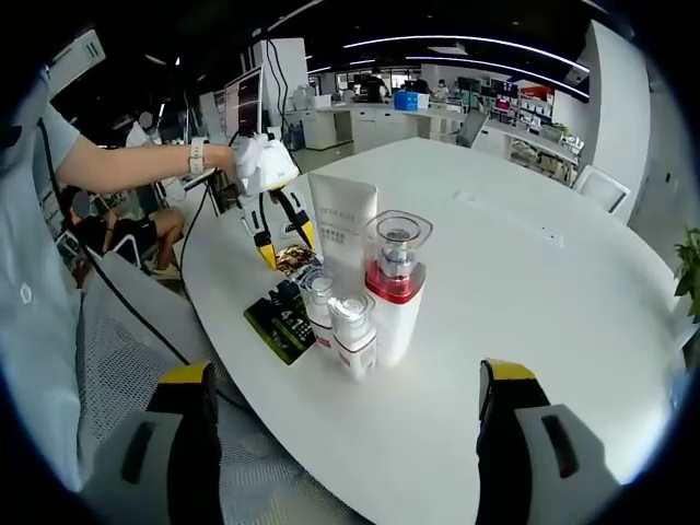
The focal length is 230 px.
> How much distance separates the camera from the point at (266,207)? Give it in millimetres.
Depth: 536 millimetres.
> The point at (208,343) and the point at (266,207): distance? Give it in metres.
I get 0.365 metres.
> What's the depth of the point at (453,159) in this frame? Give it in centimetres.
74.2 centimetres from the camera.
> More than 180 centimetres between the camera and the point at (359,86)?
yes
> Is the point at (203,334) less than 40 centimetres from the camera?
yes
